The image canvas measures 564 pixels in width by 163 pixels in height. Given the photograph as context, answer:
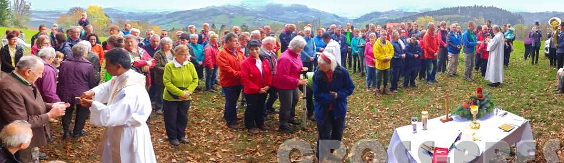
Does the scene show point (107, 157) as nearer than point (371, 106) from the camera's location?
Yes

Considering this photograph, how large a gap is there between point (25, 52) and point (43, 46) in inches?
493

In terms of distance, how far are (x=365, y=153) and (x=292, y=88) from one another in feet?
5.65

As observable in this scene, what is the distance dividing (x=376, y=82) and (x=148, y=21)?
46.0 meters

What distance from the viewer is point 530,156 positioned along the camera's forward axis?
6.90 meters

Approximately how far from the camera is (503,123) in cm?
655

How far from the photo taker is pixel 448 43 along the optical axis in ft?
44.8

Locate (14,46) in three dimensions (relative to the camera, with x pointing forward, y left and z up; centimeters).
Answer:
(968, 569, 74)

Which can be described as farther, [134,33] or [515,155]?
[134,33]

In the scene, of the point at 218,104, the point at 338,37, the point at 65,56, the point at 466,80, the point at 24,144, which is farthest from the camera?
the point at 338,37

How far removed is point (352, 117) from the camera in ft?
32.2

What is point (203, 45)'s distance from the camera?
12343 millimetres

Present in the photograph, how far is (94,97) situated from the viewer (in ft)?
17.2

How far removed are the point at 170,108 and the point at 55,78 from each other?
1684mm

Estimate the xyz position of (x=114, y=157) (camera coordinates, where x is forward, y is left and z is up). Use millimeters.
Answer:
(5169, 1924, -871)

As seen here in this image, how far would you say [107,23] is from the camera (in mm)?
48399

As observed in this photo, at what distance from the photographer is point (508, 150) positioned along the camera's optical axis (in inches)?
261

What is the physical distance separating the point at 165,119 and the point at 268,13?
6195 cm

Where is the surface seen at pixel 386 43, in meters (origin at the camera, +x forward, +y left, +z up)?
(11.33, -2.71, 0.98)

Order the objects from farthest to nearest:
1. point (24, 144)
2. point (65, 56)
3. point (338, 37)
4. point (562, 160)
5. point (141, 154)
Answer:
point (338, 37) → point (65, 56) → point (562, 160) → point (141, 154) → point (24, 144)

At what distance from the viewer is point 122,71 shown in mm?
4891

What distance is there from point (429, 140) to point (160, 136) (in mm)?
4638

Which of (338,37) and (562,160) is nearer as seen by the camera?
(562,160)
